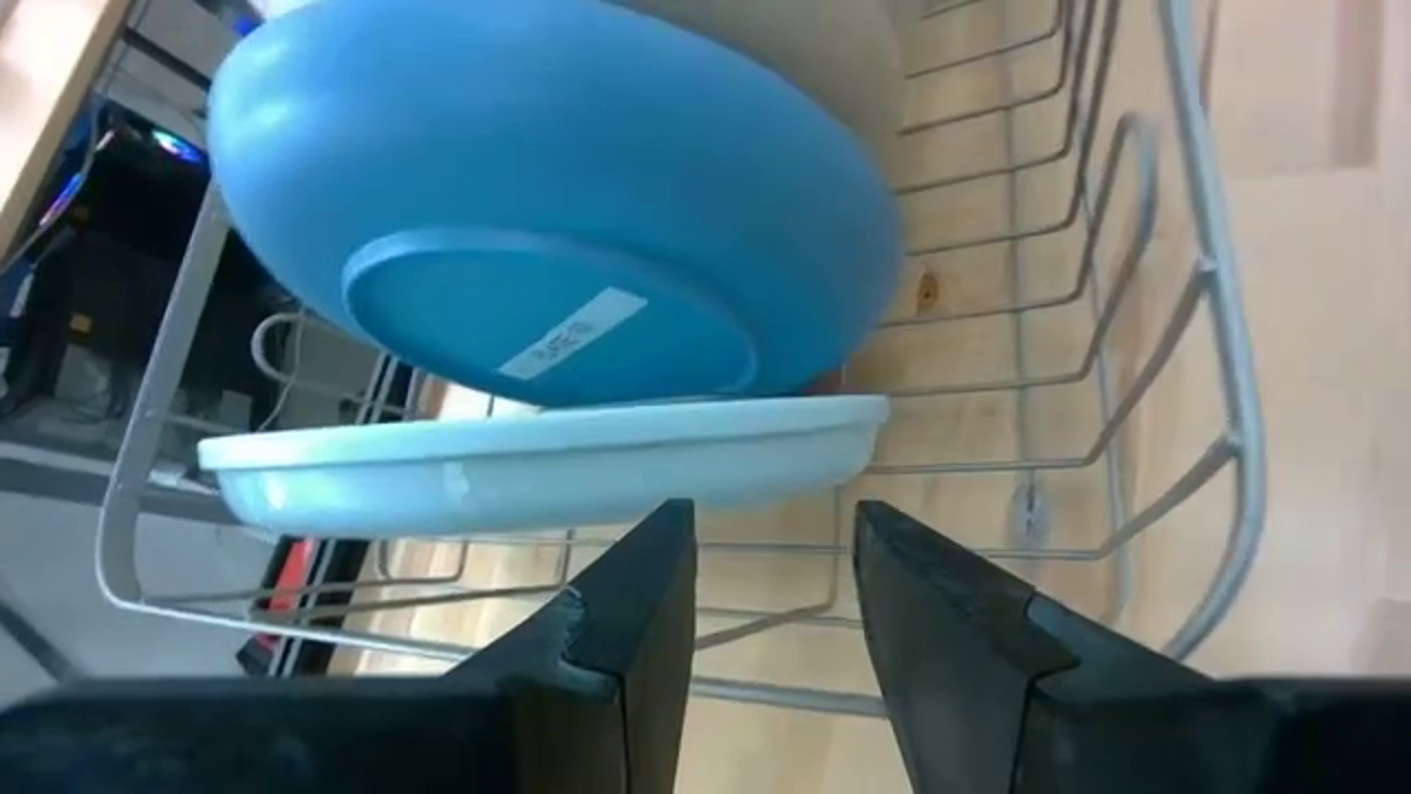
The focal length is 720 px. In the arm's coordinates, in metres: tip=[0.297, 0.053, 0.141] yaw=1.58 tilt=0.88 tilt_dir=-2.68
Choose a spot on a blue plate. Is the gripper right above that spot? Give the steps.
Blue plate: at (536, 188)
Where the gripper would land: (964, 628)
Offset right in the picture ≈ -0.044 m
Offset up in the picture ≈ 0.074 m
Picture right, in the arm's axes = (cos(yaw), sin(yaw)) = (cos(1.58), sin(1.58)) = (-0.009, 1.000)
Picture up, in the arm's axes = (-sin(yaw), cos(yaw)) = (-1.000, -0.009)
Move = offset right * picture right + offset up * picture up = -0.044 * (-0.009, 1.000) + 0.074 * (-1.000, -0.009) = (-0.074, -0.045) m
Goal = tip + move = (0.297, 0.053) + (-0.074, -0.045) = (0.223, 0.008) m
Length of the move = sqrt((-0.074)^2 + (-0.045)^2) = 0.087 m
Lined up (within 0.02 m)? 0.087 >= 0.02, so no
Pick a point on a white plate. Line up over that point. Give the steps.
White plate: at (561, 470)
Where the gripper would land: (964, 628)
Offset right in the picture ≈ -0.041 m
Offset up in the picture ≈ 0.015 m
Picture right, in the arm's axes = (cos(yaw), sin(yaw)) = (cos(1.58), sin(1.58)) = (-0.009, 1.000)
Picture up, in the arm's axes = (-sin(yaw), cos(yaw)) = (-1.000, -0.009)
Move = offset right * picture right + offset up * picture up = -0.041 * (-0.009, 1.000) + 0.015 * (-1.000, -0.009) = (-0.015, -0.041) m
Goal = tip + move = (0.297, 0.053) + (-0.015, -0.041) = (0.282, 0.012) m
Length of the move = sqrt((-0.015)^2 + (-0.041)^2) = 0.044 m
Lined up before the move (within 0.02 m)? 0.044 >= 0.02, so no
